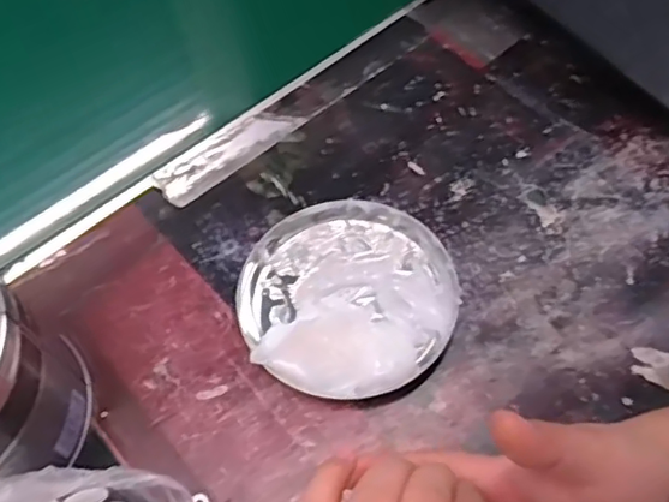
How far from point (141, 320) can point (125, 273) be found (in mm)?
36

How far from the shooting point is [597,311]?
0.400 meters

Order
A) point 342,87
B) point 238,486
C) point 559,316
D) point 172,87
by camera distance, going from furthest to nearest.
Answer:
1. point 172,87
2. point 342,87
3. point 559,316
4. point 238,486

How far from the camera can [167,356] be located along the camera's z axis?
400 mm

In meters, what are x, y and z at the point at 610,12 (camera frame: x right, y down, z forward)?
(0.201, -0.172, 0.501)

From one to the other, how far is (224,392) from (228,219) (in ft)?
0.392

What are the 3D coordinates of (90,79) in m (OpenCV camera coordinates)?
(-0.311, -0.216, 0.890)

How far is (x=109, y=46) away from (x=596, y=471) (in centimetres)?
83.1

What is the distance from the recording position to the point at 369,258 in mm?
427

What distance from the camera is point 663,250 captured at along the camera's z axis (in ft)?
1.366

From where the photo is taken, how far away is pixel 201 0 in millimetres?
956

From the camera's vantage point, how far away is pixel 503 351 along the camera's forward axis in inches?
15.32

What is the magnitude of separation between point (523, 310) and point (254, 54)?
2.373 feet

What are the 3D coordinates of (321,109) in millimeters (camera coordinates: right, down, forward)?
(-9, -100, 492)

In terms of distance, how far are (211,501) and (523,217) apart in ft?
0.844

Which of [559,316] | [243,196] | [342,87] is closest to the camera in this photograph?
[559,316]

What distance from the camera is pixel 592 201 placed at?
0.439 m

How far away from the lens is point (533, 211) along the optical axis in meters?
0.440

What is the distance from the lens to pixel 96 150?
3.006 ft

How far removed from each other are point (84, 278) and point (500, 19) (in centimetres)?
35.8

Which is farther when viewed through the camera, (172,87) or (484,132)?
(172,87)

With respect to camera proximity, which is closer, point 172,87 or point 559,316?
point 559,316

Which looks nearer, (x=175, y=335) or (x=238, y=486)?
(x=238, y=486)
